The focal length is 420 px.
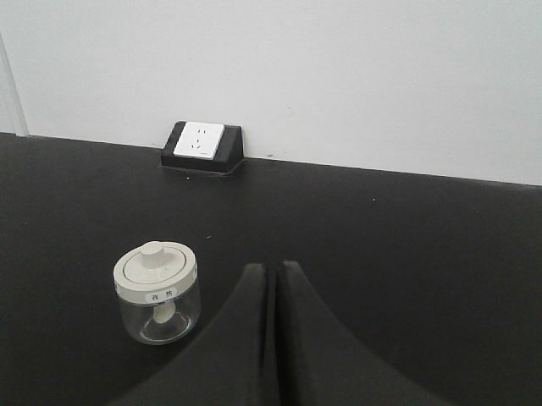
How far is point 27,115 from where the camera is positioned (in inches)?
39.90

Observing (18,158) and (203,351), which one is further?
(18,158)

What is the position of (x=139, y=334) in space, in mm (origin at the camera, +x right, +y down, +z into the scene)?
(-134, 148, 428)

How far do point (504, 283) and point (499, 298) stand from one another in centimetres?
3.1

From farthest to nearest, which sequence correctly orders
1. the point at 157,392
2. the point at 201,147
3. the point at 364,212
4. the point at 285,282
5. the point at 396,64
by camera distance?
the point at 201,147
the point at 396,64
the point at 364,212
the point at 285,282
the point at 157,392

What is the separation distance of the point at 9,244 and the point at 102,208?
0.465 feet

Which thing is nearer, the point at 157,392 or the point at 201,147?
the point at 157,392

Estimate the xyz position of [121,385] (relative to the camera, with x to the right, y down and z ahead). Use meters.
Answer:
(-0.141, 0.186, 0.396)

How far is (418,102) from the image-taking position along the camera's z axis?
0.74 m

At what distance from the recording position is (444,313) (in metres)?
0.47

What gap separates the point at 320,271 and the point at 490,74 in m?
0.44

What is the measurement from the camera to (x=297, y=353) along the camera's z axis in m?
0.08

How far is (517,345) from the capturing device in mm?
426

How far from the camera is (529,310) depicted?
47.1 centimetres

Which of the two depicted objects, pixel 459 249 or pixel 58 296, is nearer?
pixel 58 296

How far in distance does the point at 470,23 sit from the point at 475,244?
35.0 cm

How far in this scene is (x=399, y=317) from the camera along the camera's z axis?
465 mm

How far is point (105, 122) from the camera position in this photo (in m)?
0.96

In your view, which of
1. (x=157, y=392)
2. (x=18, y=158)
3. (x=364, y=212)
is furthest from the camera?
(x=18, y=158)

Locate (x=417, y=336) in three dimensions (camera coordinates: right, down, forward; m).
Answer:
(0.154, 0.154, 0.440)

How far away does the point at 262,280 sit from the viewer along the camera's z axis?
109 millimetres

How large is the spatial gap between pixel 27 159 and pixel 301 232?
0.64 meters

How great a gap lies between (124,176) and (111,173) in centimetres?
3.3
